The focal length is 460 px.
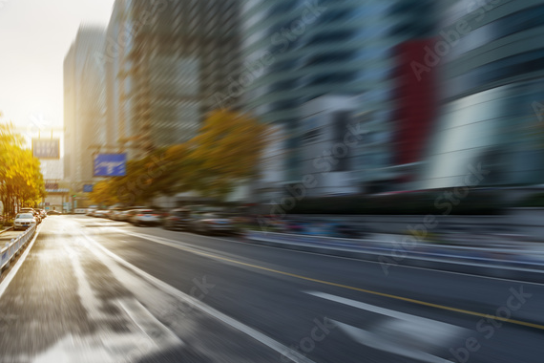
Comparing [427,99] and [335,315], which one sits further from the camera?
[427,99]

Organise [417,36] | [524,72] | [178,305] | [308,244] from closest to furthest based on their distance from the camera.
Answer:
1. [178,305]
2. [308,244]
3. [524,72]
4. [417,36]

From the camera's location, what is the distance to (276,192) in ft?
191

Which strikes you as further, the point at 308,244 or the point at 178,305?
the point at 308,244

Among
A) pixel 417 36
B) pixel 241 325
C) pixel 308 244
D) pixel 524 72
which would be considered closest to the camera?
pixel 241 325

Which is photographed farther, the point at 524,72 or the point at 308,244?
the point at 524,72

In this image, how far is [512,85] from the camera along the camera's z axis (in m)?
31.9

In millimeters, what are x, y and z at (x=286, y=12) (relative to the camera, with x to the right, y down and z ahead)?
(1694, -24408, 70080)

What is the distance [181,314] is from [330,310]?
7.72 feet

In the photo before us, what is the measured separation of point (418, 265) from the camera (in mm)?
15945

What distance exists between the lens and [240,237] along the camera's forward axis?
3094cm

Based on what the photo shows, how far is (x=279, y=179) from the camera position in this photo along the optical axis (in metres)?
61.4

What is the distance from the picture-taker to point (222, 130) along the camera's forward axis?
4595cm

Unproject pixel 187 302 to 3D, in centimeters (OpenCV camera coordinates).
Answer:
(-150, 214, 792)

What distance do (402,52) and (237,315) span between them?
45097mm

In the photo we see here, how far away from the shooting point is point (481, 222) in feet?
73.0

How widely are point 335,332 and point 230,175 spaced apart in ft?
125

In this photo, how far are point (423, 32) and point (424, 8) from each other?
3.49 metres

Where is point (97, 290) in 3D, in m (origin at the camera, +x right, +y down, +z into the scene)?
(-3.61, 2.27, 9.06)

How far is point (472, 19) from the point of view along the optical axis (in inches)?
1398

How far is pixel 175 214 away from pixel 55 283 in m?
35.5

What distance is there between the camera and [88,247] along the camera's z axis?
19.4m

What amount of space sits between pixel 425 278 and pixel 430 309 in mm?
4486
